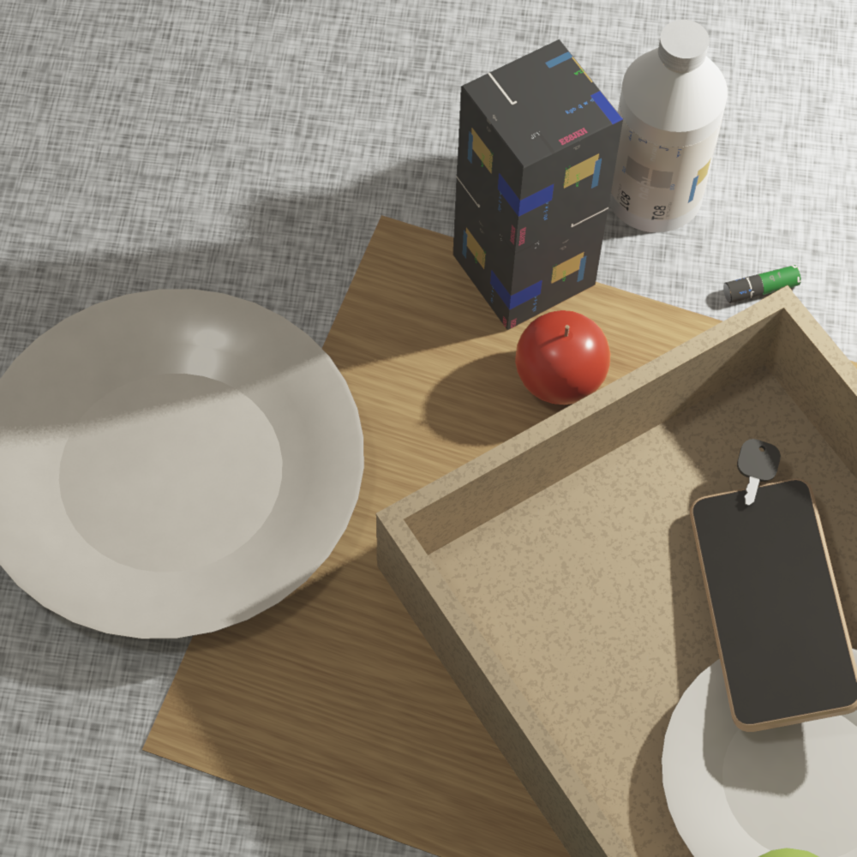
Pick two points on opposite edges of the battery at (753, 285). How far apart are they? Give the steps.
True span ≈ 5.3 cm
Opposite edges: (724, 293), (800, 274)
Span in pixels = √((800 - 724)² + (293 - 274)²) = 78 px
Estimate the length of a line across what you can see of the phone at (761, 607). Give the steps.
True span ≈ 7.6 cm
Opposite edges: (711, 618), (837, 592)
Span in pixels = √((837 - 711)² + (618 - 592)²) = 129 px
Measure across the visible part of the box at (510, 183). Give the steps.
True span ≈ 9.9 cm
Opposite edges: (456, 181), (611, 188)
Span in pixels = √((611 - 456)² + (188 - 181)²) = 155 px
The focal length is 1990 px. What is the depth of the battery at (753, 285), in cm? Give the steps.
Depth = focal length × true span / span in pixels = 1990 × 5.3 / 78 = 135.2 cm
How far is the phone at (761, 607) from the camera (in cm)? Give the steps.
Depth = focal length × true span / span in pixels = 1990 × 7.6 / 129 = 117.2 cm
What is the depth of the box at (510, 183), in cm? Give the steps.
Depth = focal length × true span / span in pixels = 1990 × 9.9 / 155 = 127.1 cm
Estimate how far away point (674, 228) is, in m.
1.346
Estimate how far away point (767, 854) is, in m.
1.072
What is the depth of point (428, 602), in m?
1.153
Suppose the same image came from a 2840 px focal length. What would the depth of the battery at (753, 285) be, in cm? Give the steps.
Depth = focal length × true span / span in pixels = 2840 × 5.3 / 78 = 193.0 cm
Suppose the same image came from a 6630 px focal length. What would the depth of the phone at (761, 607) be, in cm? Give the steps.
Depth = focal length × true span / span in pixels = 6630 × 7.6 / 129 = 390.6 cm
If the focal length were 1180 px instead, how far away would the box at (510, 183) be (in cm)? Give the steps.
Depth = focal length × true span / span in pixels = 1180 × 9.9 / 155 = 75.4 cm
